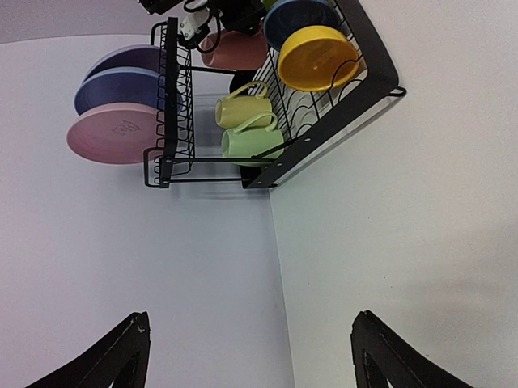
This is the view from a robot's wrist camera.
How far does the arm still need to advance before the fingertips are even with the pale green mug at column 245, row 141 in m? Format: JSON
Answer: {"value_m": 0.42}
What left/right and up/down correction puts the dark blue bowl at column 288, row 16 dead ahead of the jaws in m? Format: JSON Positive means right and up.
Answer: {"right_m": 0.05, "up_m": 0.16}
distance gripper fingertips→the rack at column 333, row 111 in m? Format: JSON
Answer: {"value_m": 0.27}
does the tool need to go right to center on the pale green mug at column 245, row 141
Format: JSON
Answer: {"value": false}
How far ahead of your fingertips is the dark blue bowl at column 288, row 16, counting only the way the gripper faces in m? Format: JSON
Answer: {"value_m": 0.34}
